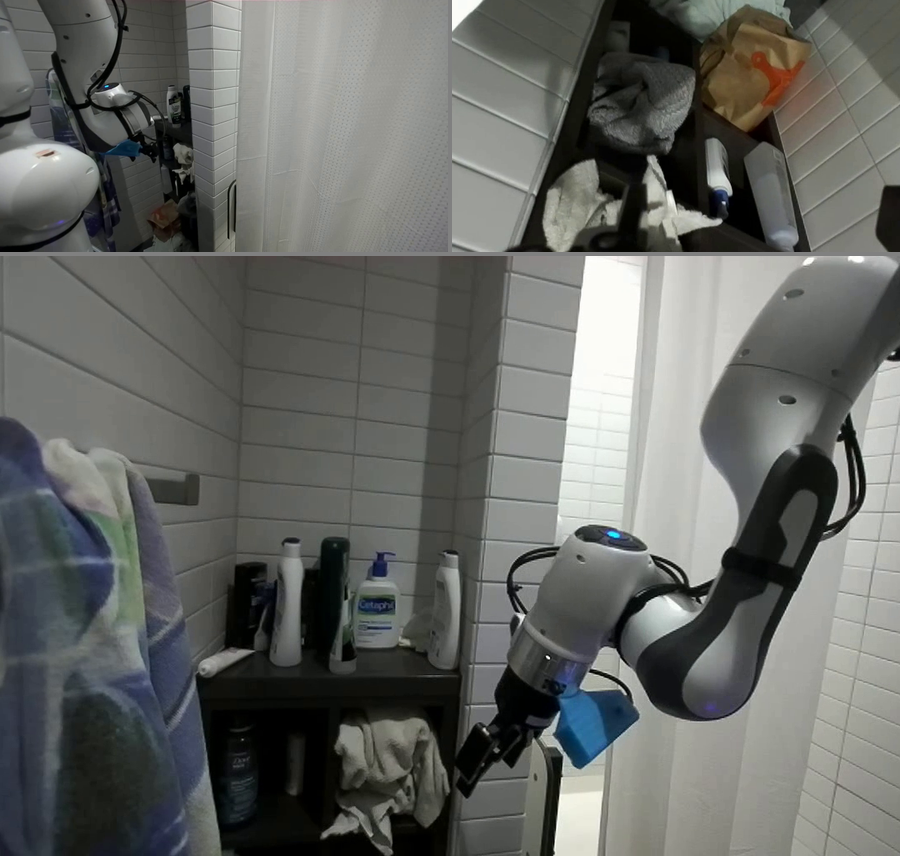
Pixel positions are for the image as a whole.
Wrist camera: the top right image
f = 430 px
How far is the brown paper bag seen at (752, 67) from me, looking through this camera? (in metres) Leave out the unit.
0.794

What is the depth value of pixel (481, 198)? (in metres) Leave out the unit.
0.342

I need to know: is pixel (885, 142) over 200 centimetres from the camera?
no

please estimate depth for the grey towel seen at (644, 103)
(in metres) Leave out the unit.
0.645

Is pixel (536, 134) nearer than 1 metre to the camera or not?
yes

